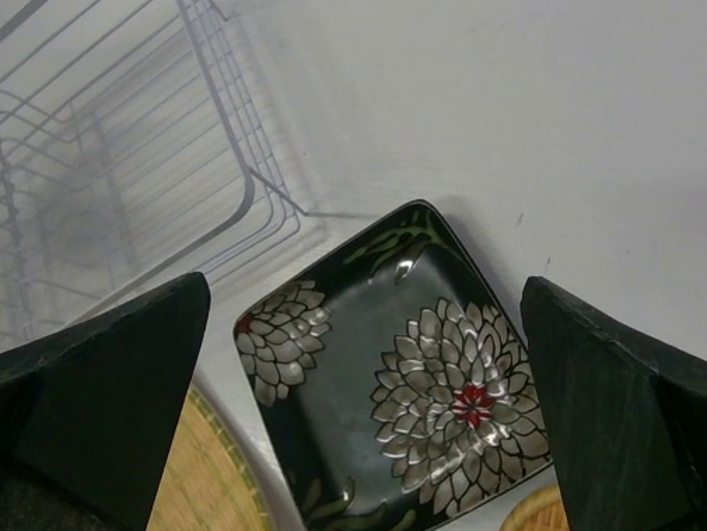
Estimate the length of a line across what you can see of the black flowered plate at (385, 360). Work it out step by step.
Physical span ≈ 19.0 cm
Edges: (325, 258), (454, 516)
Span in the image = sqrt((454 - 325)^2 + (516 - 258)^2) = 288 px
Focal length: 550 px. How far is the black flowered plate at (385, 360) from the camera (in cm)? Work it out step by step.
Distance from the camera = focal length * physical span / span in the image = 550 * 19.0 / 288 = 36.3 cm
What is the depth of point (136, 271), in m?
0.514
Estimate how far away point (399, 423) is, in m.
0.376
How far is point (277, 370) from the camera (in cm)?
41.5
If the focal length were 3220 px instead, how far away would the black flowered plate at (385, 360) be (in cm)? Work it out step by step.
Distance from the camera = focal length * physical span / span in the image = 3220 * 19.0 / 288 = 212.4 cm
